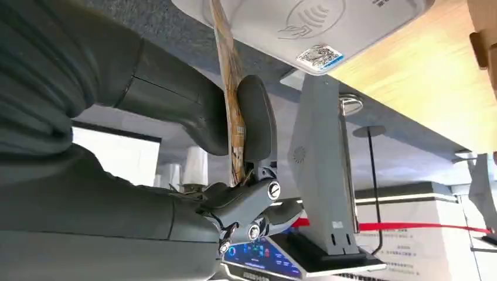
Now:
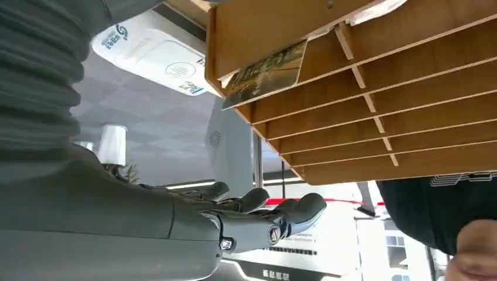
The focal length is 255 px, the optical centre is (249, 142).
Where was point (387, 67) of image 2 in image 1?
out of view
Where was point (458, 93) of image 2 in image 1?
out of view
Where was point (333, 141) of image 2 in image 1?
out of view
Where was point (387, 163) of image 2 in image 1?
out of view
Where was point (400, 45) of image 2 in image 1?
out of view
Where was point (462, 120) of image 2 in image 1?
out of view
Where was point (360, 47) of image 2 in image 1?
out of view
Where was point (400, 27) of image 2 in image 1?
out of view
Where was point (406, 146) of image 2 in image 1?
out of view
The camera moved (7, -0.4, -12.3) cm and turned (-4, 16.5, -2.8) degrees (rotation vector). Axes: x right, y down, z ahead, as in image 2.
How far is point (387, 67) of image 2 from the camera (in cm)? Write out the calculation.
Same point in image 1: out of view, so can't triangulate
Depth by eye ≈ 17.1 cm
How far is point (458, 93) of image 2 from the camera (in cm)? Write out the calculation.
Same point in image 1: out of view, so can't triangulate
Depth by eye ≈ 16.1 cm
